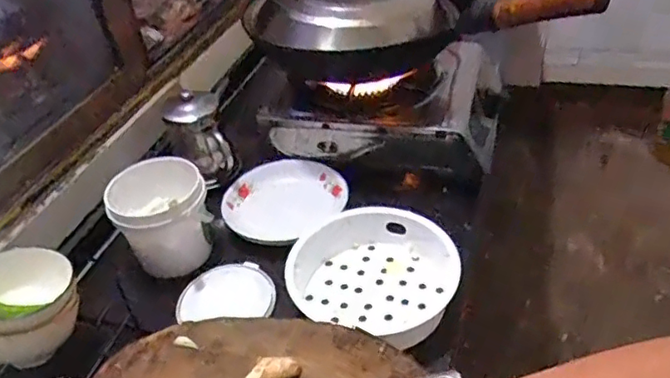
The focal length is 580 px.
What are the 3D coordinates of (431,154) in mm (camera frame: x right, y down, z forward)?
(145, -52, 869)

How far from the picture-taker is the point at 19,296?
2.012ft

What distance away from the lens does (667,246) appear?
190.7cm

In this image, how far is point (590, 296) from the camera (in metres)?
1.75

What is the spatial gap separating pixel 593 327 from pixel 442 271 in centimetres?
122.2

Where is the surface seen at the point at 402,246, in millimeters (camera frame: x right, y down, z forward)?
(93, 80, 794)

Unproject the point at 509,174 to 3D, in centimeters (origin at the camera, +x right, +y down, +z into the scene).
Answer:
(55.6, -4.6, 184.2)

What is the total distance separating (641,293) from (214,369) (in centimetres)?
148.4

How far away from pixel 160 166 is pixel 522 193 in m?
1.33

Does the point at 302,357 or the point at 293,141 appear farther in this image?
the point at 293,141

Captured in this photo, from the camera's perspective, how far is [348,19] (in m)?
0.78

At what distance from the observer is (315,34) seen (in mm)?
809

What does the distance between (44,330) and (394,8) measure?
0.60 m

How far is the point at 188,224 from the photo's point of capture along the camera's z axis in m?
0.74

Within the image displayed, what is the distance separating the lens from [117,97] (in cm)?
89.5

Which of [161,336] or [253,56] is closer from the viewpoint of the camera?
[161,336]

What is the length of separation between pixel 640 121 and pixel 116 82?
1.79 meters

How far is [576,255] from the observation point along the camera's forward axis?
1.79 metres

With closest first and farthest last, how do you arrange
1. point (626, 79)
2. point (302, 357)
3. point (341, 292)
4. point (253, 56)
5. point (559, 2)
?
point (302, 357), point (559, 2), point (341, 292), point (253, 56), point (626, 79)

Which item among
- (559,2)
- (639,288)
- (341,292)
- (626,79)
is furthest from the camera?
(626,79)

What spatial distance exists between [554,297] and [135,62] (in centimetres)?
142.4

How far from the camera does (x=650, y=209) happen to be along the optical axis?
6.192 feet
